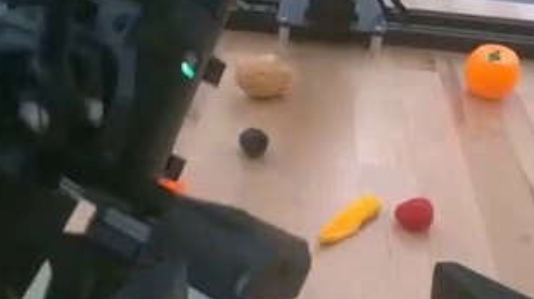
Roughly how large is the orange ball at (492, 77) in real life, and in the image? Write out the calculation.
Real size ≈ 5.2 cm
Opposite edges: (492, 45), (492, 99)
Apparent size = 99 - 45 = 54 px
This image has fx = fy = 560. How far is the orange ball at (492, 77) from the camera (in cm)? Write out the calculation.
Distance = focal length · real size / apparent size = 560 · 5.2 / 54 = 53.9 cm
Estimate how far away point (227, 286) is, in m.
0.157
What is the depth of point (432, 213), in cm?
40.2
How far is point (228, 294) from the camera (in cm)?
15.7
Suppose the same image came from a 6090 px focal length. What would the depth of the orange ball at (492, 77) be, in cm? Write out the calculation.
Distance = focal length · real size / apparent size = 6090 · 5.2 / 54 = 586.4 cm
